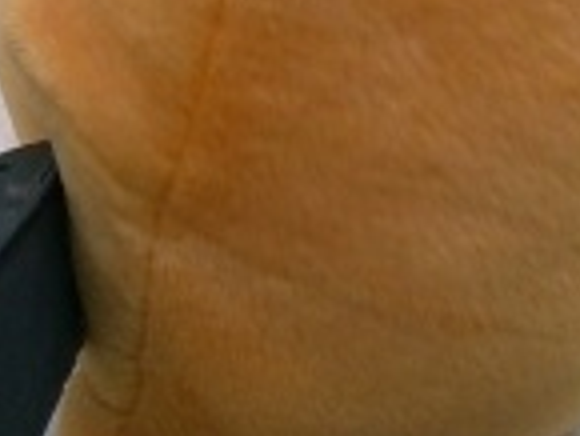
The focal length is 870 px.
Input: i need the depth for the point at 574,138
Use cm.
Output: About 6.6cm from the camera.
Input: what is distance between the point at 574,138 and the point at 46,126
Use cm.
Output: Just about 4.9cm.
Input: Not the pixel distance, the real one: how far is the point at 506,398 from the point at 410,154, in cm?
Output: Roughly 2.5cm in a straight line.
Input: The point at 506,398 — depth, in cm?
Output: It's about 7.8cm away.
